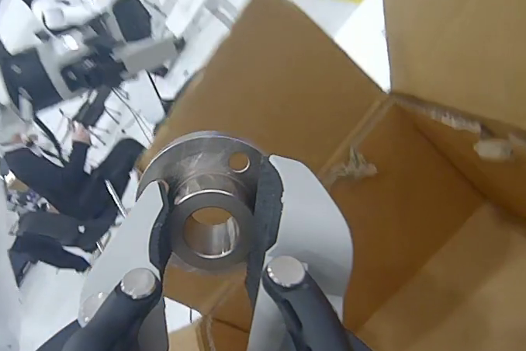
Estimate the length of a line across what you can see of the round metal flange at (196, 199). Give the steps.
True size ≈ 4.8 cm
Edges: (188, 268), (205, 132)
Apparent size = √((205 - 188)² + (268 - 132)²) = 137 px
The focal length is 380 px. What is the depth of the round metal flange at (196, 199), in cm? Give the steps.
Distance from the camera = focal length × true size / apparent size = 380 × 4.8 / 137 = 13.3 cm
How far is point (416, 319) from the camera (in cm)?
32.4
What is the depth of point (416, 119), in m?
0.249
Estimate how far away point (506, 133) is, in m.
0.174
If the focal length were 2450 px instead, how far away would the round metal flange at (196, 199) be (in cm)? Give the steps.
Distance from the camera = focal length × true size / apparent size = 2450 × 4.8 / 137 = 85.8 cm
